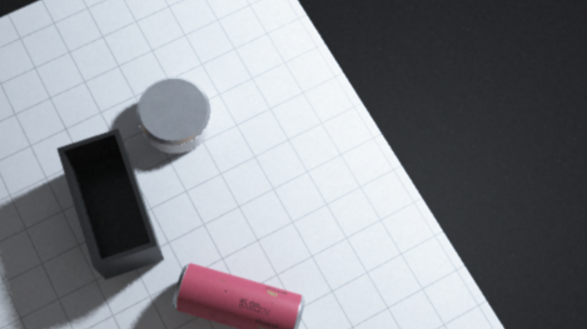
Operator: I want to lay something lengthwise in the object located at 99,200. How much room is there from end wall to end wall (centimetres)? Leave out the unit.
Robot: 12.7
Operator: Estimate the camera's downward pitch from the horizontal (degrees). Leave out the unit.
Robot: 70
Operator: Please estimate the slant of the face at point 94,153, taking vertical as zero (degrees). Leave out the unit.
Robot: 0
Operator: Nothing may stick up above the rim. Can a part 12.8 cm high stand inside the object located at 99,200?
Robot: no
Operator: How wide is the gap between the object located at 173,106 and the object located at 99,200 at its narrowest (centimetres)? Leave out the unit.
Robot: 2.5
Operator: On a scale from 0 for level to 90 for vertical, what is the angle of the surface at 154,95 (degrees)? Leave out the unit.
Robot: 1
